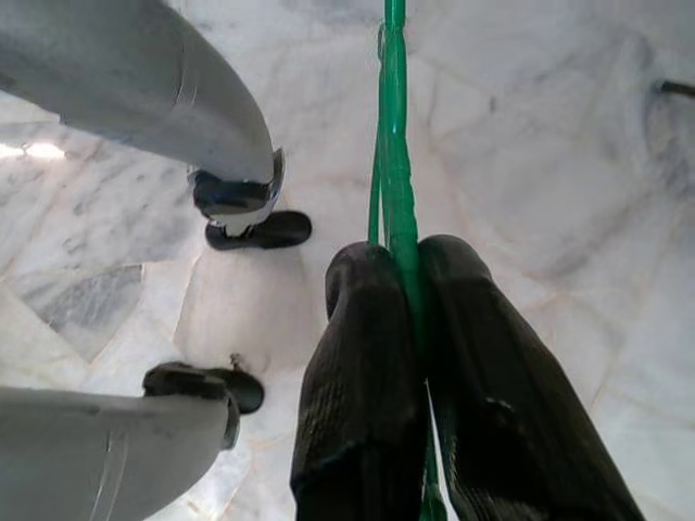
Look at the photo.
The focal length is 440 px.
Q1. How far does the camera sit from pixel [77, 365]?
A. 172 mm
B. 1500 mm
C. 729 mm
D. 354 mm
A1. C

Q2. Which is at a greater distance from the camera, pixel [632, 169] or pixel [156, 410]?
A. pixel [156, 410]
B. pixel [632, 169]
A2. B

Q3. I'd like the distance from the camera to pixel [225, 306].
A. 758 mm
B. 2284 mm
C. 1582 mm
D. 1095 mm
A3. A

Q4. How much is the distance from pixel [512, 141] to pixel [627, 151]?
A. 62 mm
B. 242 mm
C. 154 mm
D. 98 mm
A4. B

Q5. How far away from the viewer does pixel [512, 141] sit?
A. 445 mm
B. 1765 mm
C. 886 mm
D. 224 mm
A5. C

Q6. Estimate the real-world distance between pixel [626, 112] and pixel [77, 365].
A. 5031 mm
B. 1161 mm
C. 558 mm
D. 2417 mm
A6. B

